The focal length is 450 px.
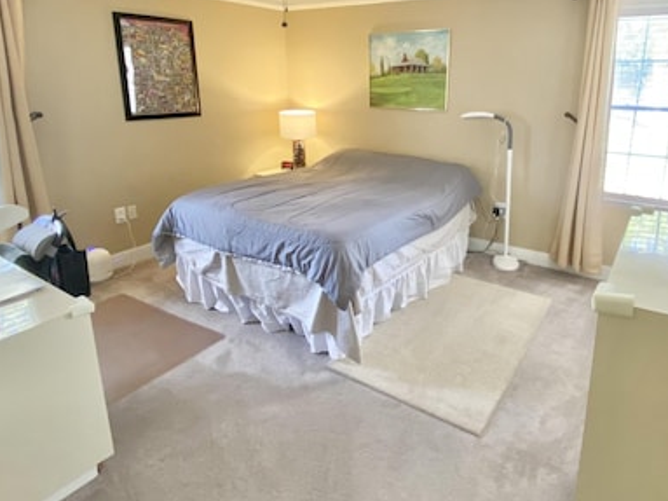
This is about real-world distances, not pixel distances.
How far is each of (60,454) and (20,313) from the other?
1.76ft

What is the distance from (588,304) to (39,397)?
304 cm

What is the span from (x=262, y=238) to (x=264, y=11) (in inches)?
115

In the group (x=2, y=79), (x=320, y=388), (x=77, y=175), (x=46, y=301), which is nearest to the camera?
(x=46, y=301)

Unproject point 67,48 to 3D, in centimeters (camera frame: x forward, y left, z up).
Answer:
(330, 187, 147)

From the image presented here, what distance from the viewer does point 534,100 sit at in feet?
10.8

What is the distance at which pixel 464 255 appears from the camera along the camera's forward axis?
3.77 m

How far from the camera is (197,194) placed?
3146 mm

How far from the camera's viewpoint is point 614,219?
322 cm

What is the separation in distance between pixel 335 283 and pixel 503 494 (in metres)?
1.15

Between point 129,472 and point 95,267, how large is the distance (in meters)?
1.97

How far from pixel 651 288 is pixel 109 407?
7.75ft

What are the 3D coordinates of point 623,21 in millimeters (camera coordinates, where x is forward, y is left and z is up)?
(2772, -2046, 1612)

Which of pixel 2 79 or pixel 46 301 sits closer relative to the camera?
pixel 46 301

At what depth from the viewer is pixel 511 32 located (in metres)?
3.25

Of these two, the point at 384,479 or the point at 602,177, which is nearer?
the point at 384,479

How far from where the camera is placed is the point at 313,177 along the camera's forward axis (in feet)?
12.2

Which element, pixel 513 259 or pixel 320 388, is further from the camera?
pixel 513 259

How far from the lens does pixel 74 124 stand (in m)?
3.45

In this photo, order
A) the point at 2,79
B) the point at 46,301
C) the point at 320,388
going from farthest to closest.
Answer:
1. the point at 2,79
2. the point at 320,388
3. the point at 46,301

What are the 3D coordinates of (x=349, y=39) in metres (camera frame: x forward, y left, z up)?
(4.18, -0.17, 2.08)

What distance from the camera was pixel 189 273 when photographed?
3.23 meters

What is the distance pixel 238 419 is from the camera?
2.26 metres
